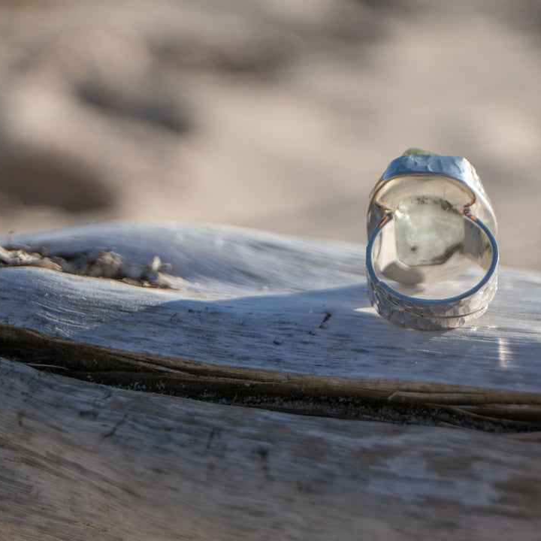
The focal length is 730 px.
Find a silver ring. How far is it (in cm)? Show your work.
Position in the image: (430, 243)
Opposite edges: (427, 153), (433, 328)
Size in pixels = sqrt((433 - 427)^2 + (328 - 153)^2) = 175 px
Physical size: about 2.9 cm
Distance = focal length * physical size / size in pixels = 730 * 2.9 / 175 = 12.1 cm
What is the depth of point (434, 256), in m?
0.13
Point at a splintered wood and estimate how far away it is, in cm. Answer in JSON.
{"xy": [66, 261], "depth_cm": 13.3}
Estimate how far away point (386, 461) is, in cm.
9.8
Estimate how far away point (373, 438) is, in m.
0.10
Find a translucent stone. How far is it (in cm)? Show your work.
Position in the image: (427, 231)
Opposite edges: (421, 195), (433, 264)
Size in pixels = sqrt((433 - 421)^2 + (264 - 195)^2) = 70 px
Physical size: about 1.2 cm
Distance = focal length * physical size / size in pixels = 730 * 1.2 / 70 = 12.5 cm
